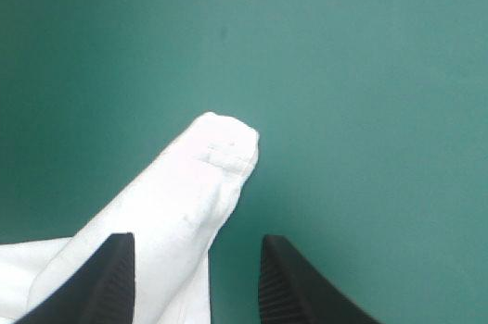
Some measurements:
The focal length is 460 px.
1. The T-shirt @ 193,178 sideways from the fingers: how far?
0.1 cm to the left
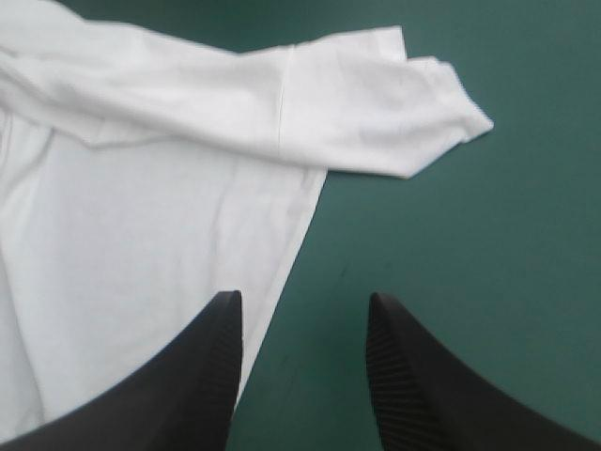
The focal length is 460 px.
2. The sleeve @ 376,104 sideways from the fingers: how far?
6.4 cm to the right
